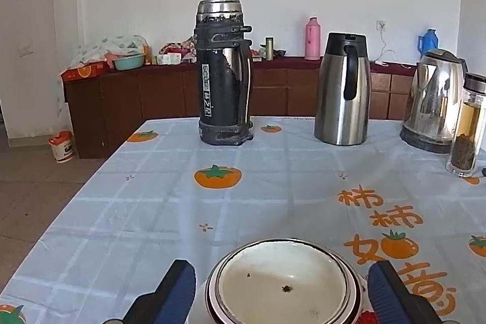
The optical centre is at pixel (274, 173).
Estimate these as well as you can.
Compute the position of the kettle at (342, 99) relative to the camera in centimetres. Axis convention: x right, y down, z forward. Answer: (13.8, -18.4, 66.4)
